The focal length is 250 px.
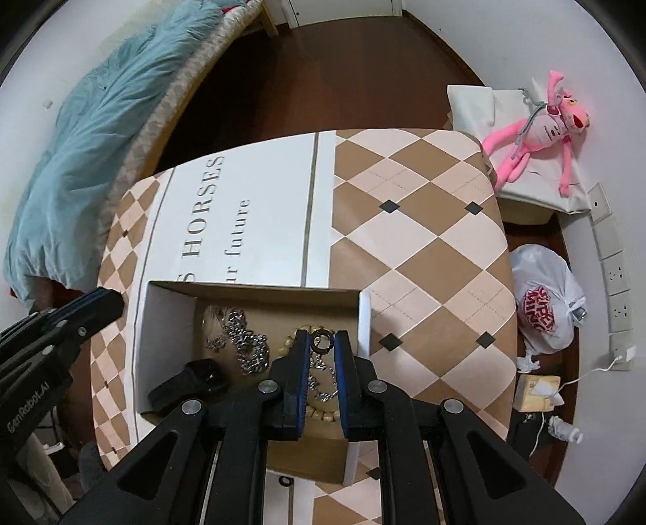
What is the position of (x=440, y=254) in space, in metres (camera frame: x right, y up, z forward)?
(0.103, 0.018, 0.198)

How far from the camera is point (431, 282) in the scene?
0.194m

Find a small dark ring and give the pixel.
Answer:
(322, 340)

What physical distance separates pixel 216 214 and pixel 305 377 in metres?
0.235

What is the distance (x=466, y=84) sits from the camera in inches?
30.87

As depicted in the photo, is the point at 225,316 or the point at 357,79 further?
the point at 357,79

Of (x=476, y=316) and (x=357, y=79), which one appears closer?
(x=476, y=316)

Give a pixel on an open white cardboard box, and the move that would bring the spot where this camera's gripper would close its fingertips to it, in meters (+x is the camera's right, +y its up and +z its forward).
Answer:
(170, 311), offset (-0.140, 0.003, 0.068)

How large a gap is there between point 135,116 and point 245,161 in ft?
1.396

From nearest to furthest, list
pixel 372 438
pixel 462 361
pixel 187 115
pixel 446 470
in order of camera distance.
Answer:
pixel 446 470, pixel 372 438, pixel 462 361, pixel 187 115

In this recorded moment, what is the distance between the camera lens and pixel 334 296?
0.154 meters

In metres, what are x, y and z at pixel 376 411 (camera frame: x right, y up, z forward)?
(0.018, -0.045, 0.072)

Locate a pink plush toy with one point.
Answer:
(537, 125)

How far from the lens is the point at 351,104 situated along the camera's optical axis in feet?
2.824

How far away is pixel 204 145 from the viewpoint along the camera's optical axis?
98.1 centimetres

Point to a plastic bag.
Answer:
(545, 311)

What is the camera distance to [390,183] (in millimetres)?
226

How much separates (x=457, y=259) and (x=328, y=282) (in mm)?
115

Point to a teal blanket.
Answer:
[93, 133]

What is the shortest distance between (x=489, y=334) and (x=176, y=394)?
260mm

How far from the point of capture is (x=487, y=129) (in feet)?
1.573

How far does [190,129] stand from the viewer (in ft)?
3.483
